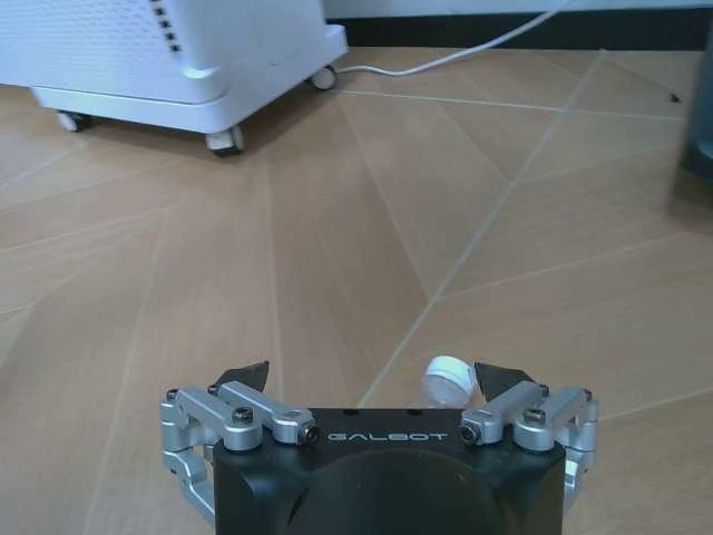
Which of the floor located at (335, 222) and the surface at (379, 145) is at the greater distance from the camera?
the surface at (379, 145)
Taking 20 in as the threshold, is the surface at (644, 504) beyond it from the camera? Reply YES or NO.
NO
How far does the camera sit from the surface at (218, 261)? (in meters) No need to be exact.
approximately 0.50 m
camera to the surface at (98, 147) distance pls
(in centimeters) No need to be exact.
approximately 84 cm
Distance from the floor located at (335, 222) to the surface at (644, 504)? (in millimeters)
approximately 379 mm
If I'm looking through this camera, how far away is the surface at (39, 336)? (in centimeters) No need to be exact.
approximately 46 cm
